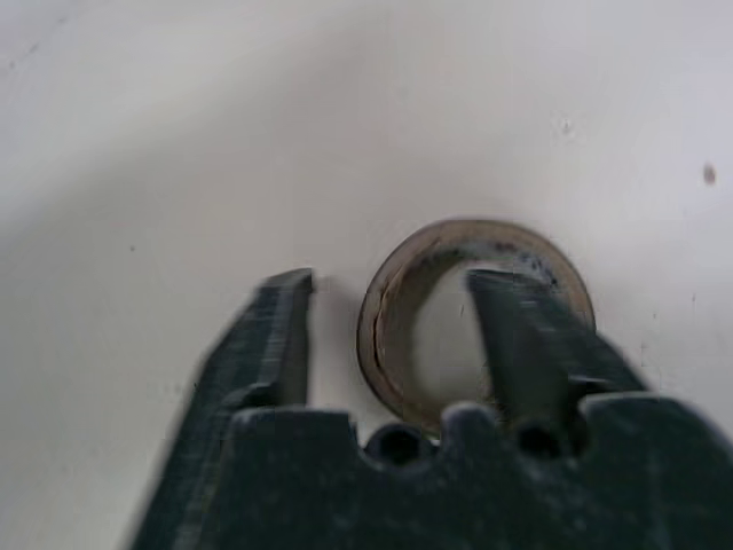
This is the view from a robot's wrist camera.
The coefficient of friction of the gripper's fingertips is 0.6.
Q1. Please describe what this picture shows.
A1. A dark gripper with two fingers is positioned over a brownish ring-shaped object resting on a pale, slightly marked surface.

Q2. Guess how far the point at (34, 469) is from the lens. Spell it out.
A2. One hundred four millimetres

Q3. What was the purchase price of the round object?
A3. Cannot be determined from the photo

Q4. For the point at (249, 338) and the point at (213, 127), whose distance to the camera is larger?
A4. The point at (213, 127)

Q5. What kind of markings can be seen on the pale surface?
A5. Small dark specks and spots

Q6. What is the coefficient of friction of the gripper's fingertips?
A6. The coefficient of friction of the gripper's fingertips is 0.6.

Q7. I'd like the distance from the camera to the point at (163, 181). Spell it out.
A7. One hundred twenty millimetres

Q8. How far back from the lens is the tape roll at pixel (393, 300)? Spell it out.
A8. One hundred ten millimetres

